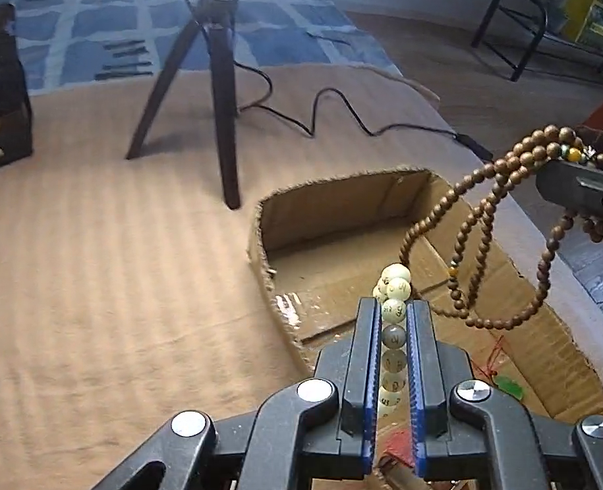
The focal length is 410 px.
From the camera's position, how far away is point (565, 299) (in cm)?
36.0

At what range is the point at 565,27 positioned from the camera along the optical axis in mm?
1497

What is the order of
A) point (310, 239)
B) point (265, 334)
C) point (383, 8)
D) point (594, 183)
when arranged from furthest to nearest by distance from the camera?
point (383, 8) → point (310, 239) → point (265, 334) → point (594, 183)

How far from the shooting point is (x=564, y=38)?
152.2cm

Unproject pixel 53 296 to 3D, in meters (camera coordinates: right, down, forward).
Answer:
(-0.191, 0.042, 0.266)

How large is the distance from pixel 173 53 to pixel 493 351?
35.9 cm

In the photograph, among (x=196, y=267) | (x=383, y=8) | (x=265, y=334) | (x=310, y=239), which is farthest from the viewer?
(x=383, y=8)

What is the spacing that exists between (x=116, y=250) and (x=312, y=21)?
58.4 cm

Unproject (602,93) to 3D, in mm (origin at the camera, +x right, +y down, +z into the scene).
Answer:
(1791, -915, 1833)

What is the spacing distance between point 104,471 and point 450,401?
9.07 inches

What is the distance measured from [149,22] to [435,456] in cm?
70.5

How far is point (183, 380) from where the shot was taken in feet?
0.83

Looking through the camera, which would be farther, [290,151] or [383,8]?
[383,8]

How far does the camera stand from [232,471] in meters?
0.07

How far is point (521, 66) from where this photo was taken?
144.9 cm

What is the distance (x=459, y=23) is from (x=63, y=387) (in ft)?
7.34

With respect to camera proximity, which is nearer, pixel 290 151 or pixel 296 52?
pixel 290 151

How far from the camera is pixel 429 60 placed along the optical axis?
143.7 centimetres

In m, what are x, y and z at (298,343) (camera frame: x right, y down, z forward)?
(-0.003, 0.054, 0.220)

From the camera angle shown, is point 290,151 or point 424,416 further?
point 290,151

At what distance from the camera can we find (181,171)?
369mm

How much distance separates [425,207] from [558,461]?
30.7 cm

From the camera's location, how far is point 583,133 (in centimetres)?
130.6
